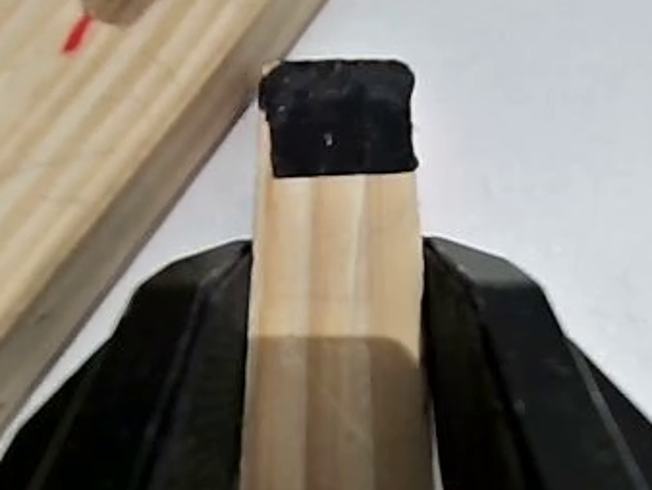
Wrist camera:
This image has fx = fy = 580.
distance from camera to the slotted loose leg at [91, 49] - 9.5 cm
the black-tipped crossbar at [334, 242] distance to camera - 9.1 cm
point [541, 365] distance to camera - 6.4 cm
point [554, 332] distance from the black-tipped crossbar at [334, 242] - 3.6 cm
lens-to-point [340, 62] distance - 10.0 cm
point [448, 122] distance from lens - 10.5 cm
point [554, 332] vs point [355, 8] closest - point [554, 332]
